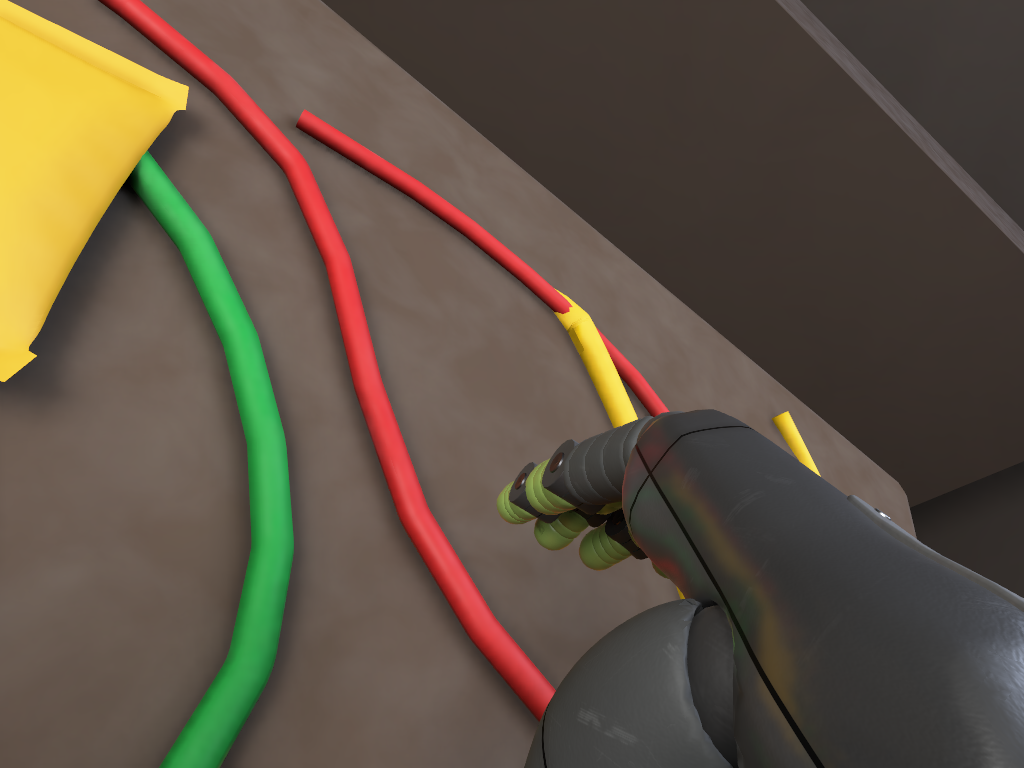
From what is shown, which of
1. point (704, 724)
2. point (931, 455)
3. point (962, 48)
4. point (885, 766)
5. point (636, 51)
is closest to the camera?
point (885, 766)

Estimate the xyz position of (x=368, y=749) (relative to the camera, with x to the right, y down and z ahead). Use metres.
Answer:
(-0.052, 0.132, 0.237)

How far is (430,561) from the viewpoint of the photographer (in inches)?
11.19

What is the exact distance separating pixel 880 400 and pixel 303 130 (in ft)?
4.889

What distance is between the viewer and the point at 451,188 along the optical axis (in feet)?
1.500

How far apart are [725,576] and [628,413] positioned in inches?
12.89

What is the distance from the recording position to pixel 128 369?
25.9cm

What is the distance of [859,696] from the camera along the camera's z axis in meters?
0.069

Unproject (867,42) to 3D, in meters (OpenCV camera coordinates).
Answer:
(0.730, -0.701, 1.346)

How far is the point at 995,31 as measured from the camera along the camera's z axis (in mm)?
1280

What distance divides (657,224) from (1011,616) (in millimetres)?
1377

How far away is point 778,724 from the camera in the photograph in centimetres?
7.3

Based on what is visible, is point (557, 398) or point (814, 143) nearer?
point (557, 398)

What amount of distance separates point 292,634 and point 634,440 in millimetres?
165

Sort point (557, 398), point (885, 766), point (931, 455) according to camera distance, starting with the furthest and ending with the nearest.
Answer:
point (931, 455), point (557, 398), point (885, 766)

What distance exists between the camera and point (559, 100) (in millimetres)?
1268

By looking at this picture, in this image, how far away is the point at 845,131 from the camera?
46.14 inches

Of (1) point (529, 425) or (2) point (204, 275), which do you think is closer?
(2) point (204, 275)

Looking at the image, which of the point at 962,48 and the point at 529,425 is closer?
the point at 529,425

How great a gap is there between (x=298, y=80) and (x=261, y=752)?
1.250 feet

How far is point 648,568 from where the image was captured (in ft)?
1.215

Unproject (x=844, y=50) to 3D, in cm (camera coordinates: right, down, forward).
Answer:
(64.6, -64.8, 127.4)

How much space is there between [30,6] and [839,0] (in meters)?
1.454
